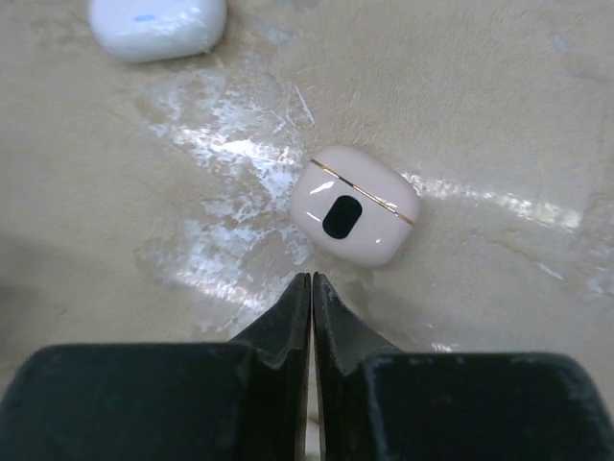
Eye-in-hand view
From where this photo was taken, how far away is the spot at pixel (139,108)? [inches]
7.8 in

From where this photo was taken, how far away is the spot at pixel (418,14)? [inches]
6.7 in

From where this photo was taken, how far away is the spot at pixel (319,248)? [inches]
7.2 in

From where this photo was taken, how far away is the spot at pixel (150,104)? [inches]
7.8 in

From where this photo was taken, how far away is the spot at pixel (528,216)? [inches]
6.5 in

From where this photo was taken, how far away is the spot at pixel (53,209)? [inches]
8.3 in

